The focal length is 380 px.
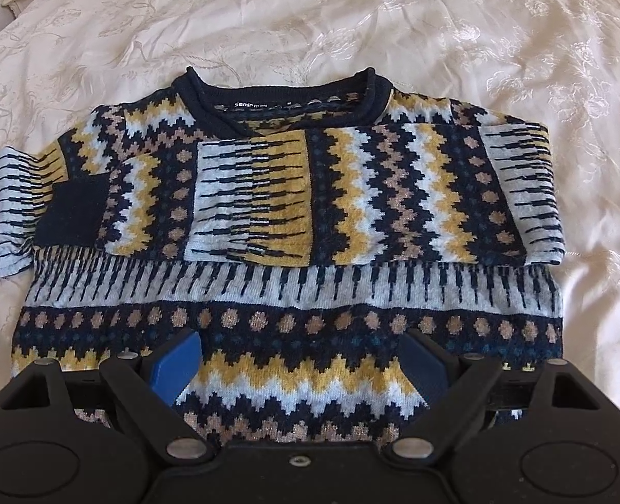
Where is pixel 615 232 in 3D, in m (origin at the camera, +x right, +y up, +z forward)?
(0.254, 0.015, 0.243)

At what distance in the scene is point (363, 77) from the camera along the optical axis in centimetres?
33.1

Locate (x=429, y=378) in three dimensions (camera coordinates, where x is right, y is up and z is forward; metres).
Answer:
(0.036, -0.038, 0.107)

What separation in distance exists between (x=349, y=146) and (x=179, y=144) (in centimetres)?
14.4

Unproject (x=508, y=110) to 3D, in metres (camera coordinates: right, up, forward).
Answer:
(0.186, 0.130, 0.305)

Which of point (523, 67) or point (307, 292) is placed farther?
point (523, 67)

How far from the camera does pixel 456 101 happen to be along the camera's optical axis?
31.2cm

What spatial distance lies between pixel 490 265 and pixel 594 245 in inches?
4.14

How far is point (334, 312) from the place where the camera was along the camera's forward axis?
0.742 feet

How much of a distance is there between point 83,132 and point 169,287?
200 mm

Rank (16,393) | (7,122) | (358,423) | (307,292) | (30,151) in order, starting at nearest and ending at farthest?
(16,393)
(358,423)
(307,292)
(30,151)
(7,122)

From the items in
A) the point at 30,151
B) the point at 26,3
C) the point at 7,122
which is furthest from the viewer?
the point at 26,3

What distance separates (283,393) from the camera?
0.203 metres

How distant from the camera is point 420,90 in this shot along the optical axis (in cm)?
33.2

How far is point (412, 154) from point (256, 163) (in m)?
0.122

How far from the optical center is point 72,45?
1.446ft

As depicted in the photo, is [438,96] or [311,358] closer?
[311,358]

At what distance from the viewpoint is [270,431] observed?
0.637 feet

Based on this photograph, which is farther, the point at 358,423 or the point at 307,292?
the point at 307,292

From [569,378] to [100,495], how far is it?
0.328 feet

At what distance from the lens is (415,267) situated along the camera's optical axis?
9.57 inches

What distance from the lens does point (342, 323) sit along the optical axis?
0.720ft

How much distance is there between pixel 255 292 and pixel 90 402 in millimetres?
160
